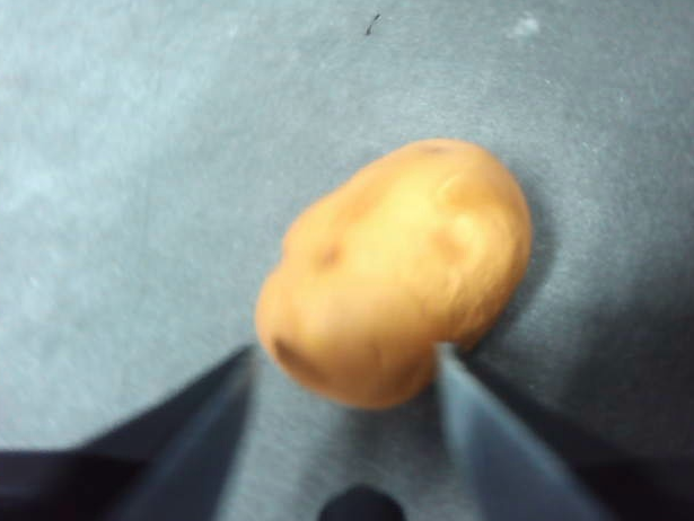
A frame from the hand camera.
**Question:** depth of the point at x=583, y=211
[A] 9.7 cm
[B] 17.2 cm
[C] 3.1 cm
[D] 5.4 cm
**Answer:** B

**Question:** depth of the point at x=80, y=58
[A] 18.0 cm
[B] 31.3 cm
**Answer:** B

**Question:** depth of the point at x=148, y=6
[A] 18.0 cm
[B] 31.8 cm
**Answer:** B

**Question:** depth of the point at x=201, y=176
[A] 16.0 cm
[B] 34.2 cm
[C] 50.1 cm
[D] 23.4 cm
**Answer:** D

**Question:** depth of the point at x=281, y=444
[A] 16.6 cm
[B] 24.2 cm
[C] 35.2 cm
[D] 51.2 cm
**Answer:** A

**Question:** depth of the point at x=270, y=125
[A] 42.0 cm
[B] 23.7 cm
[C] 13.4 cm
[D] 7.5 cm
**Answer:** B

